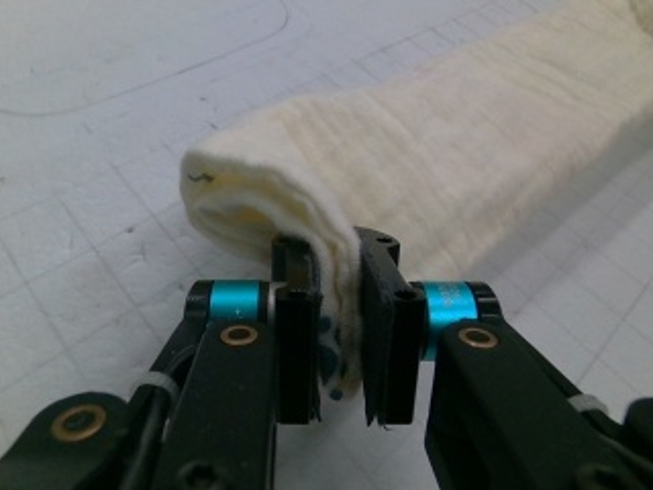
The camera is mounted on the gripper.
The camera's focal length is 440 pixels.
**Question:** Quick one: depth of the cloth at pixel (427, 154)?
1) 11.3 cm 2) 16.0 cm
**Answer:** 2

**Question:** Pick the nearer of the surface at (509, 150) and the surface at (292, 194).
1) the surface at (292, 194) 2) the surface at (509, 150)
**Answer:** 1

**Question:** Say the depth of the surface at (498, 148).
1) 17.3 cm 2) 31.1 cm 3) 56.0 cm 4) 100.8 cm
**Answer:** 1

